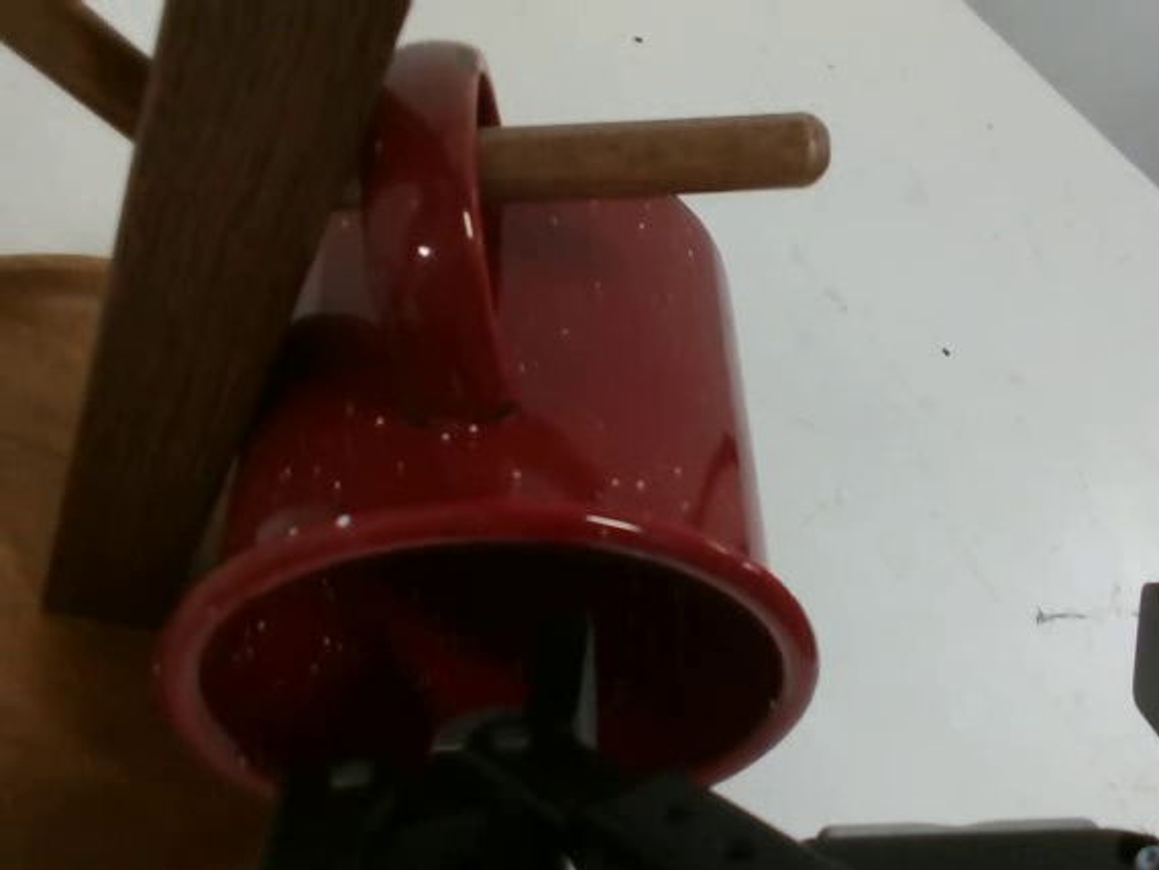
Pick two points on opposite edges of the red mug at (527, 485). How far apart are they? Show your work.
Physical span ≈ 7.8 cm
Opposite edges: (275, 384), (785, 589)
Span in the image = √((785 - 275)² + (589 - 384)²) = 550 px
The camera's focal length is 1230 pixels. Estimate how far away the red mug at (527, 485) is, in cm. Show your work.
Depth = focal length × physical span / span in the image = 1230 × 7.8 / 550 = 17.4 cm
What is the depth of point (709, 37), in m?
0.47
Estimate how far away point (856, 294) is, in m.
0.43
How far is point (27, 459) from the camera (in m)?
0.24
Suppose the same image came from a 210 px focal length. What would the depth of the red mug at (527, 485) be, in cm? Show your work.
Depth = focal length × physical span / span in the image = 210 × 7.8 / 550 = 3.0 cm
